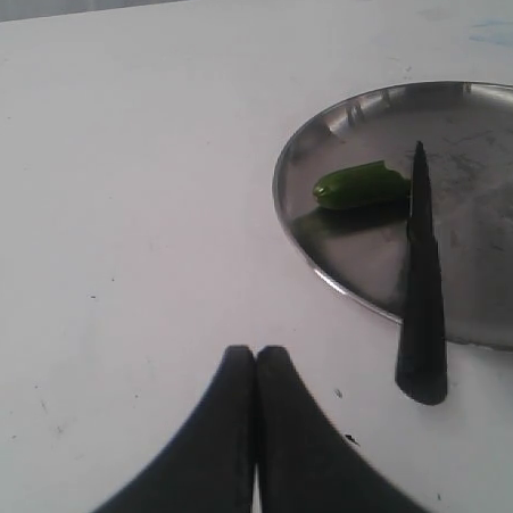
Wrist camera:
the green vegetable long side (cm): 6
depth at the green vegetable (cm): 35
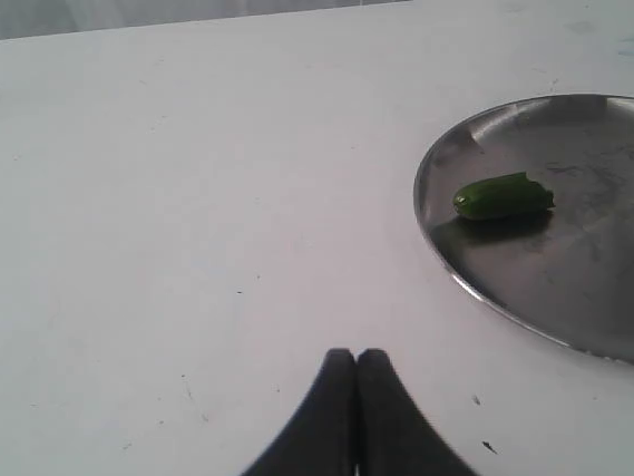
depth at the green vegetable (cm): 34
